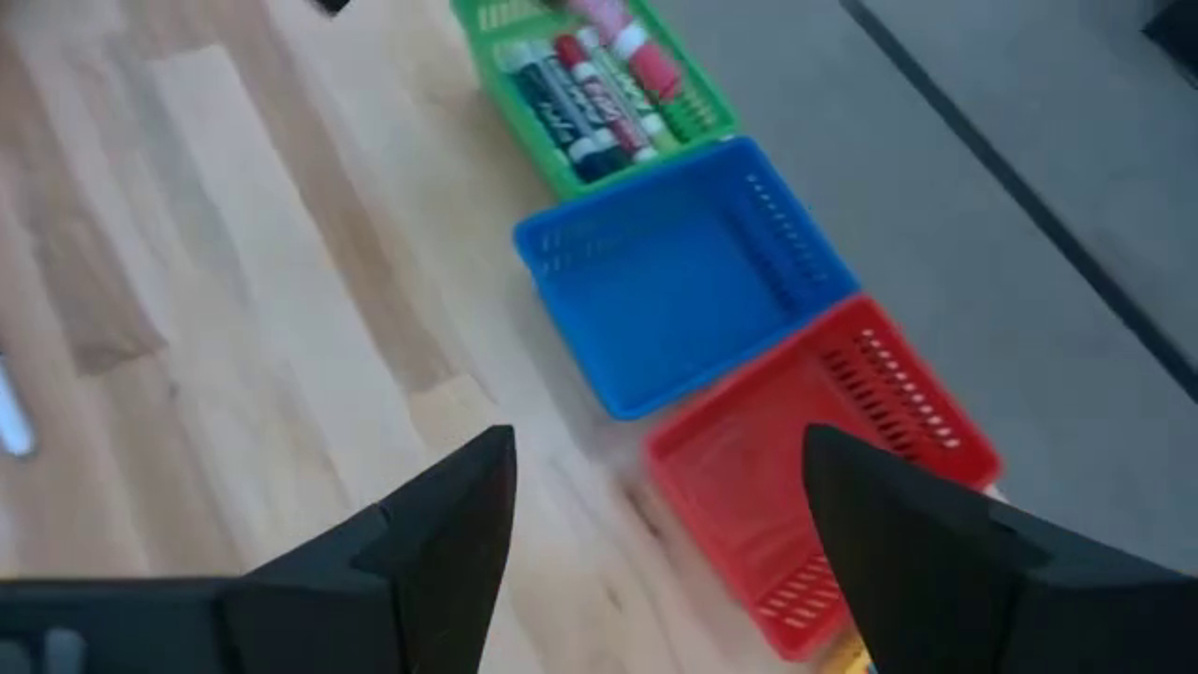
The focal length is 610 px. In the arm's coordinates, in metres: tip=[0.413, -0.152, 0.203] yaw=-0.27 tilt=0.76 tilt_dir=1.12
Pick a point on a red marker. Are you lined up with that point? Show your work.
Red marker: pixel (633, 141)
Where the gripper would land if lowered vertically: (550, 535)
Gap right in the image ≈ 0.042 m
Gap up in the image ≈ 0.235 m
Image right, in the arm's axes = (cos(yaw), sin(yaw)) = (cos(-0.27), sin(-0.27)) = (0.964, -0.267)
Image up, in the arm's axes = (-sin(yaw), cos(yaw)) = (0.267, 0.964)
Move = gap right * image right + gap up * image up = 0.042 * (0.964, -0.267) + 0.235 * (0.267, 0.964) = (0.103, 0.215) m
New position = tip + move = (0.413, -0.152) + (0.103, 0.215) = (0.516, 0.063) m
Distance to move = sqrt(0.103^2 + 0.215^2) = 0.238 m
Lined up (within 0.02 m)? 0.238 >= 0.02, so no
